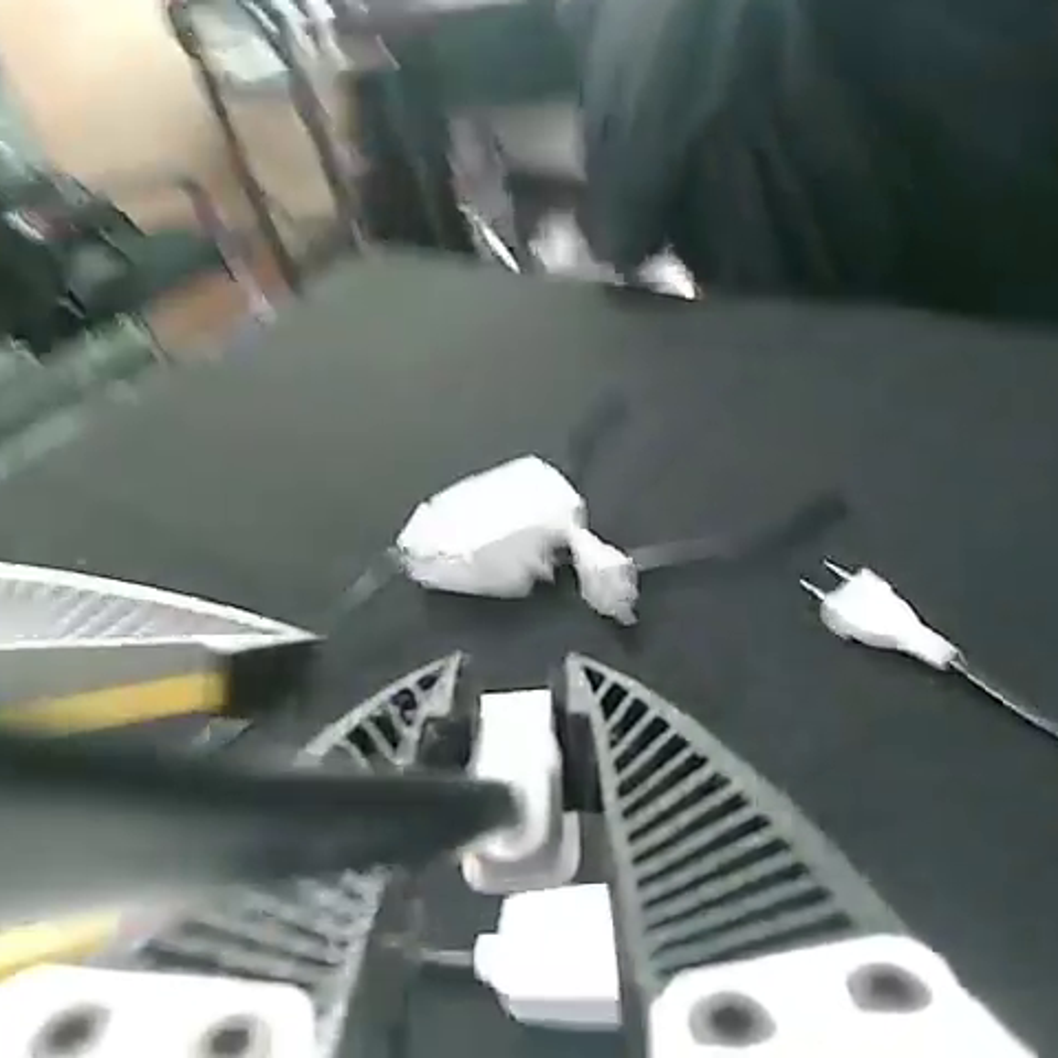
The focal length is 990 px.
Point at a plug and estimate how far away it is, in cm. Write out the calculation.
Location: (860, 607)
Edges: (857, 643), (901, 596)
Apparent size = sqrt((901 - 857)**2 + (643 - 596)**2) = 64 px
Physical size ~ 2.2 cm
Distance from the camera = focal length * physical size / apparent size = 990 * 2.2 / 64 = 34.0 cm
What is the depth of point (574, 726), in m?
0.121
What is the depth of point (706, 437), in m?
0.416
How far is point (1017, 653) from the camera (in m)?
0.305
